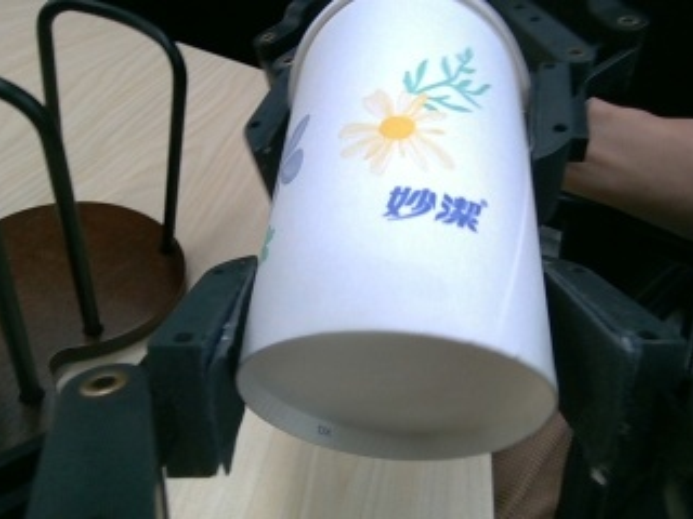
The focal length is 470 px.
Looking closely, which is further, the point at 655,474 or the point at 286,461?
the point at 286,461

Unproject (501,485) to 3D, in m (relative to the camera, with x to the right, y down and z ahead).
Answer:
(0.095, 0.139, 0.286)

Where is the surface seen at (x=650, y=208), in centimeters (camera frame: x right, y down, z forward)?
(20.7, -3.5, 31.6)

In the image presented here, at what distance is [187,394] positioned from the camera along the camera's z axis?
6.7 centimetres

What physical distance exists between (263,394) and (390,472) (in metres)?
0.159

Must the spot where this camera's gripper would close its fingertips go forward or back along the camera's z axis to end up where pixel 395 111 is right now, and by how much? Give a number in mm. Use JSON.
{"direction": "back", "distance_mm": 39}

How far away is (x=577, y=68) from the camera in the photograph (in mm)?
123

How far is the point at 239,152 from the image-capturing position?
1.256 ft

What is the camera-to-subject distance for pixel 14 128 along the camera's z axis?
1.077 feet

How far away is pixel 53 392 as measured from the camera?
0.190 metres

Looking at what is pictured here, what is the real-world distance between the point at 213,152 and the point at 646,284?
38.4 cm

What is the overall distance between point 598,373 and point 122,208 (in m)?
0.278

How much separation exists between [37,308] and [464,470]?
21.5 centimetres

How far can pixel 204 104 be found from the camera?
16.77 inches

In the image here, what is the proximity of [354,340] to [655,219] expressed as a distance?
1.140 ft

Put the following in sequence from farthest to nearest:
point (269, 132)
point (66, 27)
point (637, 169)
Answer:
point (66, 27)
point (637, 169)
point (269, 132)

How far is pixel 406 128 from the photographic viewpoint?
0.072 metres

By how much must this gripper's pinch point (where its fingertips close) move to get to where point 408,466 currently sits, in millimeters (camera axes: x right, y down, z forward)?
(18, 90, 106)

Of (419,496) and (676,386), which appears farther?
(419,496)

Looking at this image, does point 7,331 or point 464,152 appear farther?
point 7,331

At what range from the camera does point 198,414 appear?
2.69 inches

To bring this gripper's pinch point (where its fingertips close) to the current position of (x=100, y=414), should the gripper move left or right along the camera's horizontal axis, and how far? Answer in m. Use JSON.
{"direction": "left", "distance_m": 0.041}

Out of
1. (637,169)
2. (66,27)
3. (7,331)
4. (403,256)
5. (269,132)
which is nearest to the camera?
(403,256)

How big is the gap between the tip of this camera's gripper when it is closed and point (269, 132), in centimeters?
5.3

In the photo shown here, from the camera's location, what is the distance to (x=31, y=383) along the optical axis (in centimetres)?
17.9

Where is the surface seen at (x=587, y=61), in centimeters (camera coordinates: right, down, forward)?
(6.4, -5.2, 12.2)
